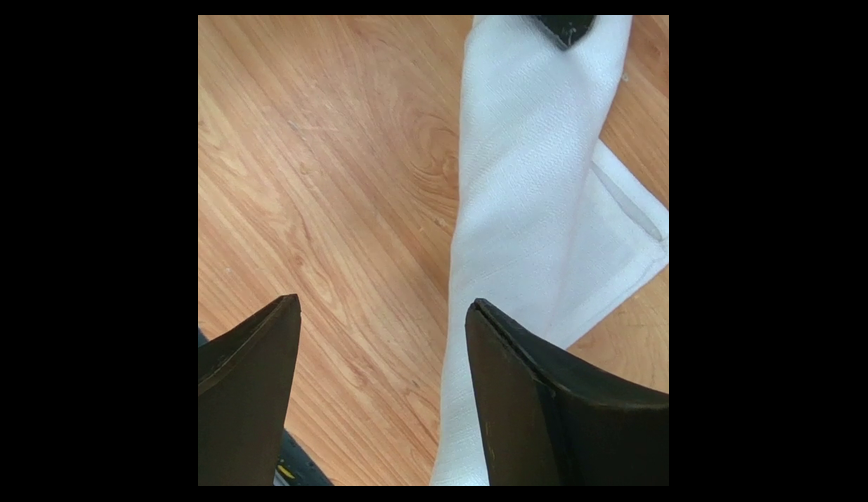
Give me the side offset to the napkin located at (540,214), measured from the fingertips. That's 7.1cm to the right.
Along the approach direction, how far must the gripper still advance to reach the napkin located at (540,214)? 6.0cm along the approach axis.
